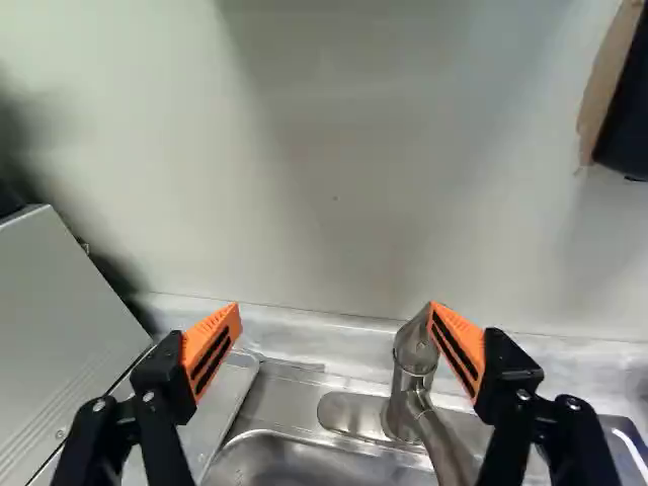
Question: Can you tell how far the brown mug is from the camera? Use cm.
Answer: I'd need a view that shows the brown mug, and this one doesn't.

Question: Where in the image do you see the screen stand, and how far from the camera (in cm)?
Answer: I can't tell, because I don't see any screen stand.

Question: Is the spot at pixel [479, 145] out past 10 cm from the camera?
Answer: Yes.

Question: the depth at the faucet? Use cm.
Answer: It's about 25.0 cm away.

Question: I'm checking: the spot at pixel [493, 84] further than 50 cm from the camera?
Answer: No.

